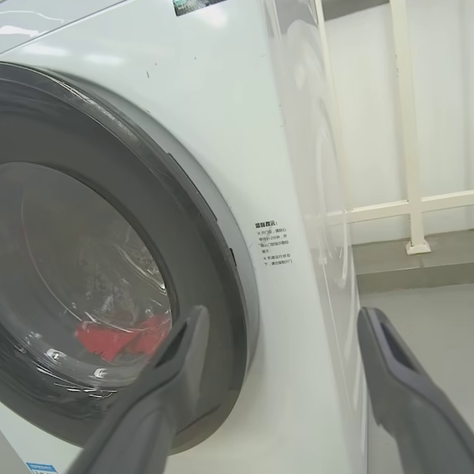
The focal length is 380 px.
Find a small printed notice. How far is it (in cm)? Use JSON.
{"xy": [273, 235], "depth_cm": 37.3}
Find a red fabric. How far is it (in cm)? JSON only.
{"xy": [106, 340], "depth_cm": 57.1}
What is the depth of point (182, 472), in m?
0.58
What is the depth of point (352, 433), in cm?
53.2
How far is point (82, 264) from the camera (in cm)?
52.6
